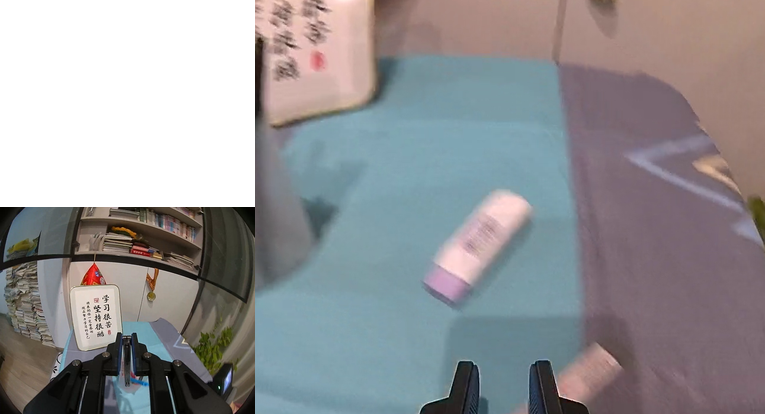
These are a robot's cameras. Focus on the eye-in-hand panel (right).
Which is the closer of the two, the purple cap seen at (447, 284) or the framed calligraphy board seen at (297, 16)? Format: JSON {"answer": "purple cap"}
Please identify which of the surface at (495, 58) and the surface at (343, 325) is nearest the camera. Format: JSON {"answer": "surface at (343, 325)"}
ok so the surface at (382, 322) and the small white eraser seen at (582, 377), which one is further away from the camera in this shot
Format: JSON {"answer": "surface at (382, 322)"}
the depth at the surface at (485, 213)? Report lengths in millimetres. A rough figure will do. Format: JSON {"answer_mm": 209}
Determine whether the surface at (273, 121) or the surface at (657, 45) is closer to the camera. Format: JSON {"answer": "surface at (273, 121)"}
I want to know how far the surface at (603, 14) is from the camera. Report lengths in millimetres. A rough figure will do. Format: JSON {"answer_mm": 540}
Could you work out the distance between the purple cap seen at (447, 284) and the framed calligraphy board seen at (297, 16)? Report lengths in millimetres. A rough figure will do. Format: JSON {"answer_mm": 322}
I'm wondering how far the surface at (657, 45) is from the small white eraser seen at (582, 377). Report lengths in millimetres. A rough figure will do. Format: JSON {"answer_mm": 588}
